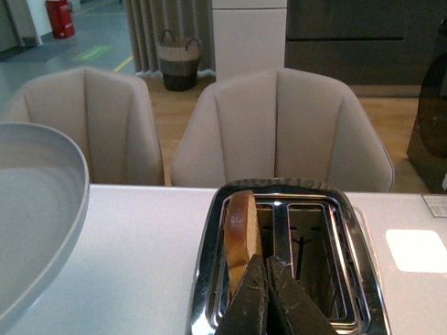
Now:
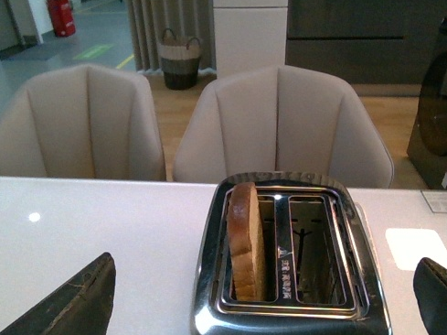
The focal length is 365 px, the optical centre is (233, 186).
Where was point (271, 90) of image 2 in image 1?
[270, 92]
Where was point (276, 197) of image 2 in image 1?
[275, 205]
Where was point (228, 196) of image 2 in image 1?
[225, 204]
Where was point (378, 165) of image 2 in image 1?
[379, 168]
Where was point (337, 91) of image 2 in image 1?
[337, 94]
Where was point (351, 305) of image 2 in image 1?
[352, 319]
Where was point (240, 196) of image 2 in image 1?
[238, 206]
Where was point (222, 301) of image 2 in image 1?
[219, 315]
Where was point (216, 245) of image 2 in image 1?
[213, 256]
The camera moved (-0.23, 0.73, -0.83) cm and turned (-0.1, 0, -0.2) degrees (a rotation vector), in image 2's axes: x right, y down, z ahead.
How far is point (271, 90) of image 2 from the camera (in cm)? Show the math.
Match in image 1: (270, 92)
Lens distortion: small
Corrected for the turn = (270, 92) rotated by (0.1, 0, 0.2) degrees = (270, 91)
Disparity in x = 270 - 271 = -1 px, too small to triangulate
Depth by eye ≈ 88.5 cm
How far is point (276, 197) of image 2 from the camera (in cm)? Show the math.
Match in image 1: (275, 205)
Lens distortion: small
Corrected for the turn = (275, 205) rotated by (0.1, 0, 0.2) degrees = (275, 205)
Disparity in y = 205 - 197 = 8 px, too small to triangulate
Depth by eye ≈ 39.7 cm
